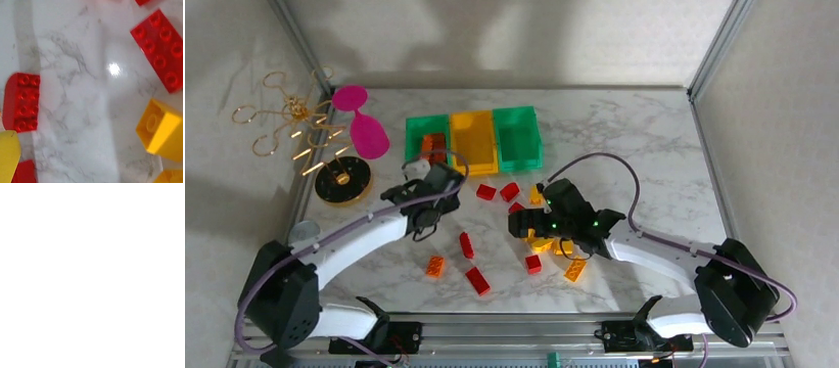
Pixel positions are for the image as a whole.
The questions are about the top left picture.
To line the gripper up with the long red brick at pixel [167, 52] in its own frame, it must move 1.4 centimeters up.
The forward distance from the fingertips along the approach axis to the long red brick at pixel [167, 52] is 7.7 centimeters.
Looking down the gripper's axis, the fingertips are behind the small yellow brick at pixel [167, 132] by 4.0 centimeters.
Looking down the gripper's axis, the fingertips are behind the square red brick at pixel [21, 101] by 10.9 centimeters.
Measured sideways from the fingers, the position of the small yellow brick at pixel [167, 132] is 3.2 centimeters to the right.
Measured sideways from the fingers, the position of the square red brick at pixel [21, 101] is 10.6 centimeters to the left.
